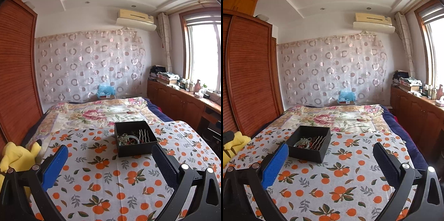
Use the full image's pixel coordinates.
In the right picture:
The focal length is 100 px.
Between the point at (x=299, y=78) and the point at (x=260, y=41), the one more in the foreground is the point at (x=260, y=41).
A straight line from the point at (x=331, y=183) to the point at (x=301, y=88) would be 2.18 m long.
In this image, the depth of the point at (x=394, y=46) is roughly 1.66 m.
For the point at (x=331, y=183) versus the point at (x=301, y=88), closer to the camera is the point at (x=331, y=183).
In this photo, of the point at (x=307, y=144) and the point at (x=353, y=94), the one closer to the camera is the point at (x=307, y=144).
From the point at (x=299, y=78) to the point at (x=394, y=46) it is 2.18 m.
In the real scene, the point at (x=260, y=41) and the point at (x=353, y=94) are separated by 1.89 m, point to point.
